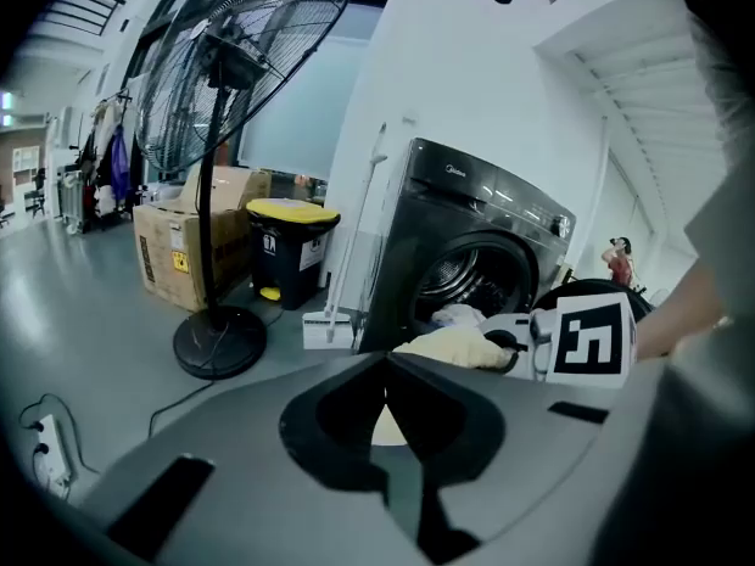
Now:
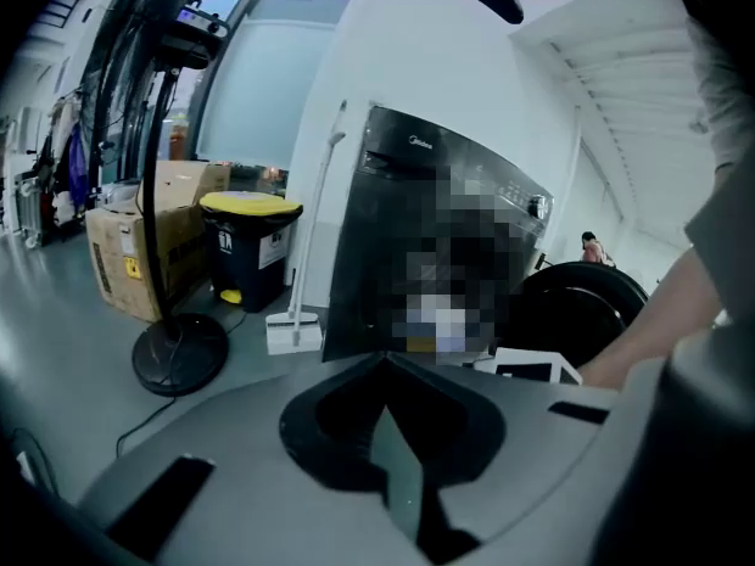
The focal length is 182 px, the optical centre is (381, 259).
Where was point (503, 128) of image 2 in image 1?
[532, 142]
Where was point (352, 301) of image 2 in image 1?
[389, 304]
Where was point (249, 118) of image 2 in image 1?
[289, 130]
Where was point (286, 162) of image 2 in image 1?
[325, 173]
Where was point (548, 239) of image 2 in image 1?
[573, 255]
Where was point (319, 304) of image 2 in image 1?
[352, 307]
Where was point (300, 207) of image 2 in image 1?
[337, 216]
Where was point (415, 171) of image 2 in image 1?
[450, 195]
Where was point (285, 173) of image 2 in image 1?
[322, 182]
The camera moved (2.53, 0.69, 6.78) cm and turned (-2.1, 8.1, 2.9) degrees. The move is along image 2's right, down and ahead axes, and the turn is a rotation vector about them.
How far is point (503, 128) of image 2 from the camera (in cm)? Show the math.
Same point in image 1: (532, 142)
Lens distortion: too large to triangulate
Depth by eye ≈ 102.2 cm
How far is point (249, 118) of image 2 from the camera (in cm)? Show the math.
Same point in image 1: (289, 130)
Lens distortion: too large to triangulate
Depth by eye ≈ 96.7 cm
